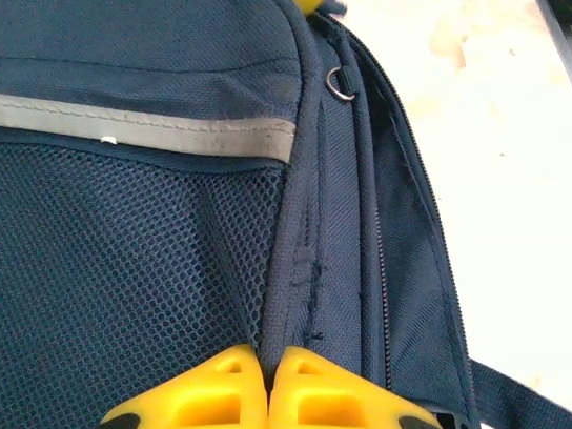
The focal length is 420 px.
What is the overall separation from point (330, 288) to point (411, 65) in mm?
203

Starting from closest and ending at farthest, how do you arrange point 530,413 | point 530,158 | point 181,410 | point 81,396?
point 181,410, point 81,396, point 530,413, point 530,158

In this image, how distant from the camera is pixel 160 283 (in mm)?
101

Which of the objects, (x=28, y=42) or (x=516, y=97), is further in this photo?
(x=516, y=97)

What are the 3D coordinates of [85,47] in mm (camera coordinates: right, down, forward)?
(-58, -49, 118)

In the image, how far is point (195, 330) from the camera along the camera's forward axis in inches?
3.81

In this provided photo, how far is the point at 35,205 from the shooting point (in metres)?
0.11

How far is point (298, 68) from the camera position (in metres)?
0.10

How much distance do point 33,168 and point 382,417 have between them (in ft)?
0.37

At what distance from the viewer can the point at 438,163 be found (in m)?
0.24

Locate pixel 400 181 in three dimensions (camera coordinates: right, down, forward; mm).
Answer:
(48, -14, 177)

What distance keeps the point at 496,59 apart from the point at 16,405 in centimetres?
31.2

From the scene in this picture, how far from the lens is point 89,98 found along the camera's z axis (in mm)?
112

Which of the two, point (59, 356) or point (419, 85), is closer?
point (59, 356)

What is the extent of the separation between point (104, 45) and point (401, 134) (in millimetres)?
122

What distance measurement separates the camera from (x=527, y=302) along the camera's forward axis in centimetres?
21.5

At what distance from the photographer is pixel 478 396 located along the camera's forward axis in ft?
0.62
